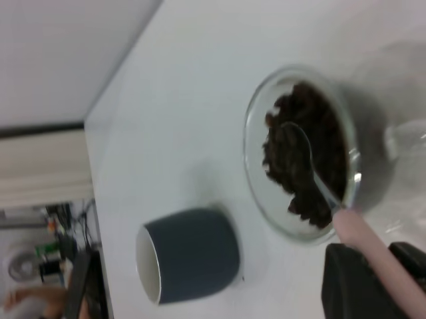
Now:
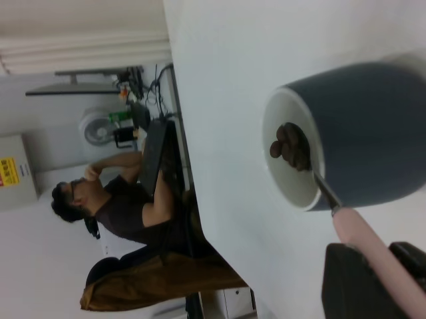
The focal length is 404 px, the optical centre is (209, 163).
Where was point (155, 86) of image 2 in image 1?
[82, 218]
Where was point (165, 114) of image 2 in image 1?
[90, 244]
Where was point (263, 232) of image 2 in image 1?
out of view
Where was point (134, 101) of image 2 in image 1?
[62, 233]
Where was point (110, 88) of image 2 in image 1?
[39, 221]
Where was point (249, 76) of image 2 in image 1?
[146, 212]
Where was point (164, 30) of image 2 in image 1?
[88, 174]
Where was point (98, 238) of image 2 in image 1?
out of view
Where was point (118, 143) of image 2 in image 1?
[43, 277]
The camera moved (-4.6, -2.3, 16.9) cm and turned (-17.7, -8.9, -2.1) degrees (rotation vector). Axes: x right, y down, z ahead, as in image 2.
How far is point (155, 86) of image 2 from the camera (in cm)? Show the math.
Match in image 1: (82, 218)
Lens distortion: small
Corrected for the turn = (82, 218) rotated by (17.7, 8.9, 2.1) degrees = (148, 89)
Parallax in x = 148 - 155 = -7 px, too small to triangulate
Depth ≈ 147.9 cm
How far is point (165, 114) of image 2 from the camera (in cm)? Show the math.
Match in image 1: (90, 244)
Lens distortion: small
Corrected for the turn = (90, 244) rotated by (17.7, 8.9, 2.1) degrees = (157, 114)
Parallax in x = 157 - 165 = -8 px, too small to triangulate
Depth ≈ 139.5 cm
